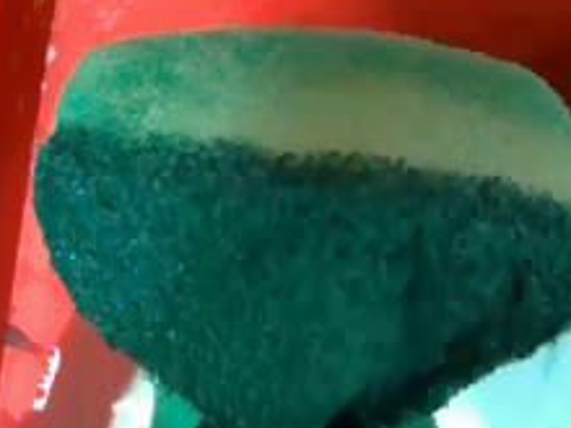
<question>Of the two, the spot at pixel (556,374) and the green sponge near (323,263), which is closest to the camera? Return JSON.</question>
<answer>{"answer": "green sponge near (323,263)"}</answer>
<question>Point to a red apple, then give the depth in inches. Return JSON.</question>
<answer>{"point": null, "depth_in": null}</answer>
